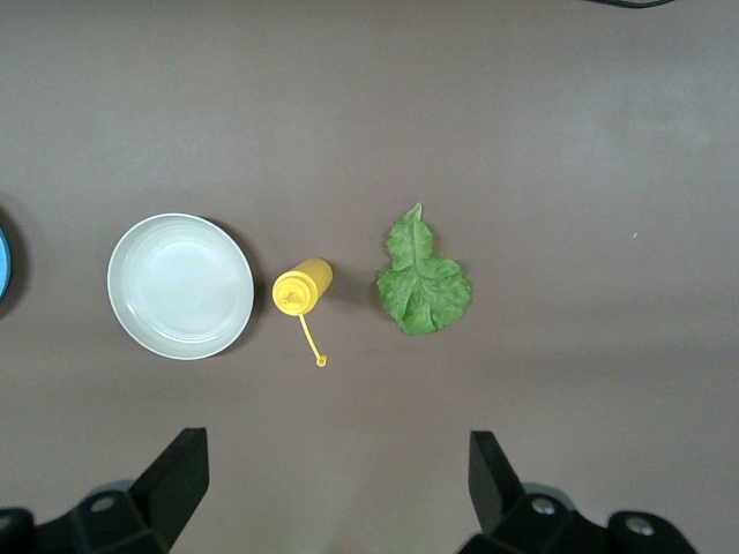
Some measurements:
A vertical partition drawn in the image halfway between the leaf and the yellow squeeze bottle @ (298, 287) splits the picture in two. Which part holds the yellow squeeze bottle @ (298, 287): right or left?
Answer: Left
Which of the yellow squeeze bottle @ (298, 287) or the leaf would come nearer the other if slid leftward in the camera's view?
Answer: The leaf
